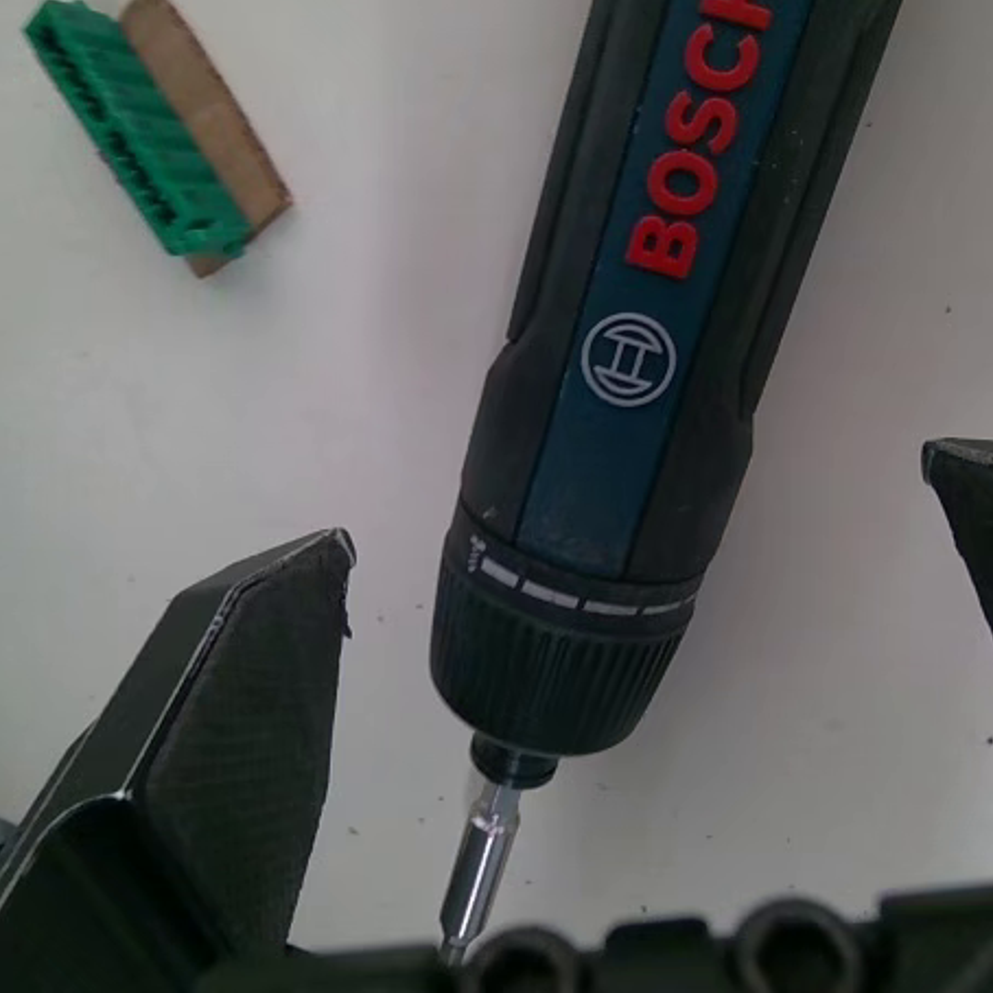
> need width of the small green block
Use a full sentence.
The small green block has a width of 14 mm.
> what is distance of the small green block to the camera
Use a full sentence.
The photo places the small green block at a depth of 132 mm.
